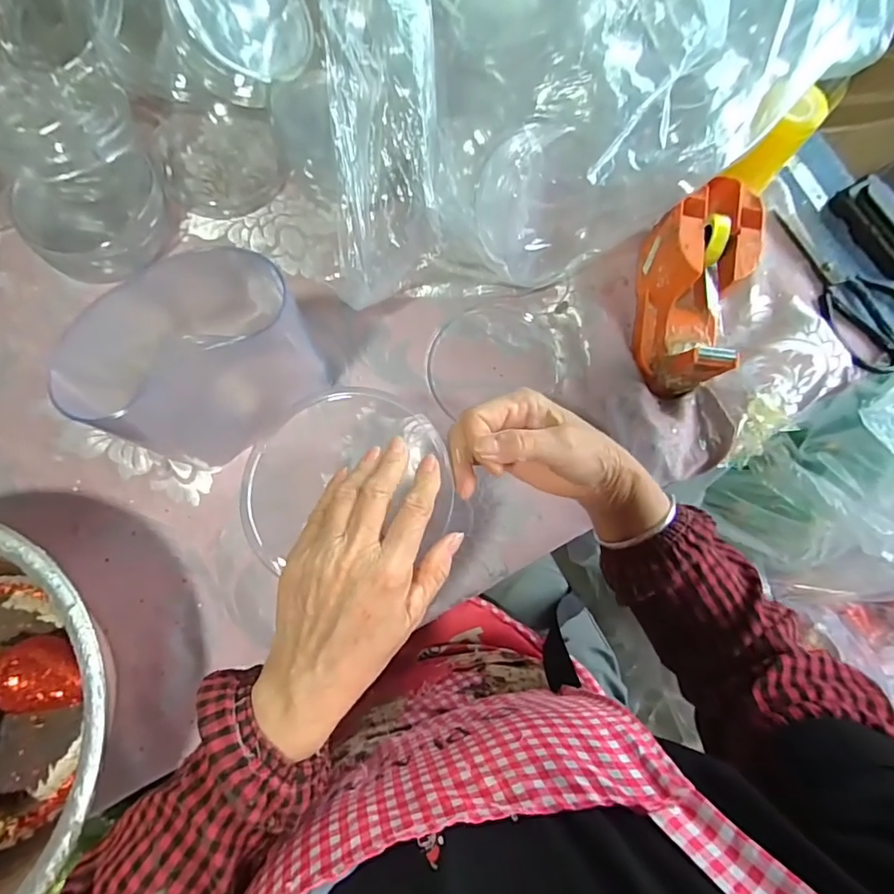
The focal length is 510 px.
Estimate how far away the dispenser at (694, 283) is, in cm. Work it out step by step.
Edges: (717, 178), (668, 399)
Real span ~ 19.7 cm
Span in the image = sqrt((717 - 668)**2 + (399 - 178)**2) = 226 px
Depth = focal length * real span / span in the image = 510 * 19.7 / 226 = 44.5 cm
